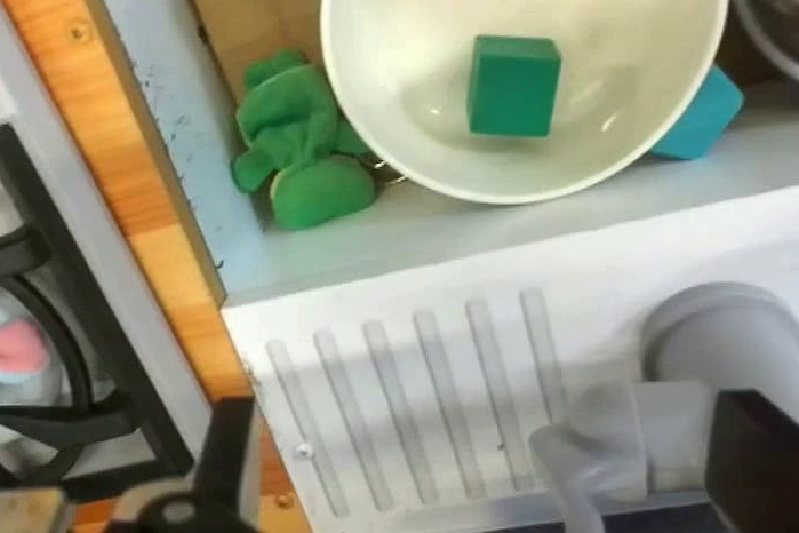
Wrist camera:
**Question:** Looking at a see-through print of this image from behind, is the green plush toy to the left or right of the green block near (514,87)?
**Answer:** right

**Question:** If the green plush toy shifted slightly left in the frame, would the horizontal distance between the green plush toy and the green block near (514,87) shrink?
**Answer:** no

